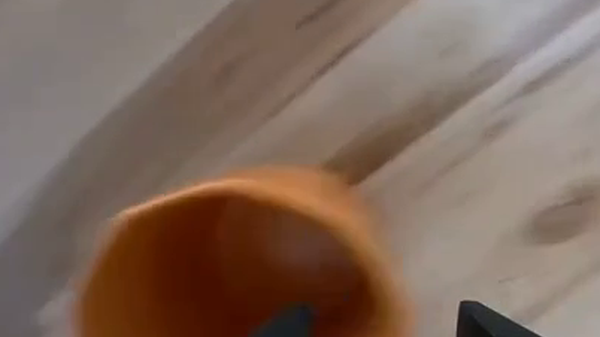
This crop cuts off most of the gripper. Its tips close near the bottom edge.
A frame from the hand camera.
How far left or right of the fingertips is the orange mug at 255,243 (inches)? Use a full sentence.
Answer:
The left-right offset of the orange mug at 255,243 with respect to the end effector is 2 in left.
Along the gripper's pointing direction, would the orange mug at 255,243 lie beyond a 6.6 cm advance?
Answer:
Yes.
